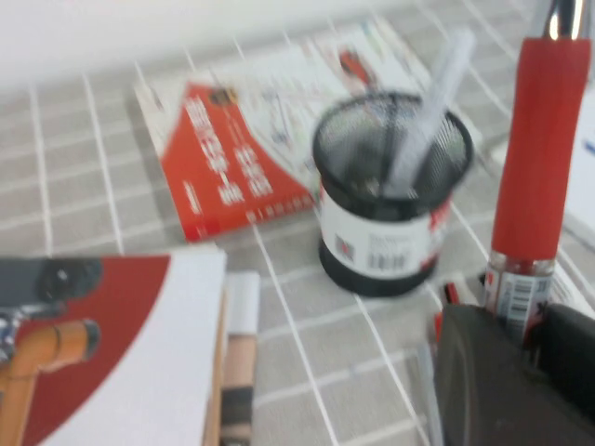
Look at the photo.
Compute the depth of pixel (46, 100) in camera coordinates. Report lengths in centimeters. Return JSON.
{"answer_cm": 51.8}
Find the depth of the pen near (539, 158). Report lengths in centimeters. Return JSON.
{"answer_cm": 9.4}
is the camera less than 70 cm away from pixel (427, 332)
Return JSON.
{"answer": true}
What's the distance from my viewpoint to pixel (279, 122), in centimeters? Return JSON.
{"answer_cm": 46.0}
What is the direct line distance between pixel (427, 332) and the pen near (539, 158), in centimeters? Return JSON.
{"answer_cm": 27.6}
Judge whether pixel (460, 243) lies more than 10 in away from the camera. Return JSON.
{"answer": true}
